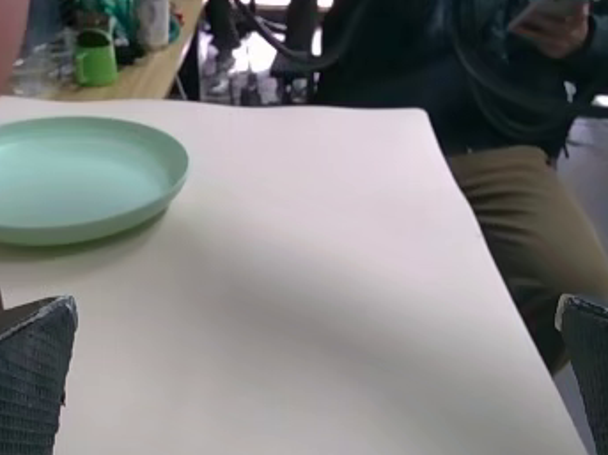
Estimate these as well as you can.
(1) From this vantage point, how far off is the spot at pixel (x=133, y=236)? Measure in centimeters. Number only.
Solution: 46.2
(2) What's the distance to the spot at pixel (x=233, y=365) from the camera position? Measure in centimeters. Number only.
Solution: 35.2
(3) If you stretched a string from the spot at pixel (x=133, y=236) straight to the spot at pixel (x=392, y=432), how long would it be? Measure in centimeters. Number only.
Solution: 22.8
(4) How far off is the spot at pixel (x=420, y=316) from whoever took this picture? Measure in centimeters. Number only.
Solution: 40.1
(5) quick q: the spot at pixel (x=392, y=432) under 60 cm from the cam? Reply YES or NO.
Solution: YES
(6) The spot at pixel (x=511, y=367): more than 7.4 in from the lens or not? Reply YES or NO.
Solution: YES
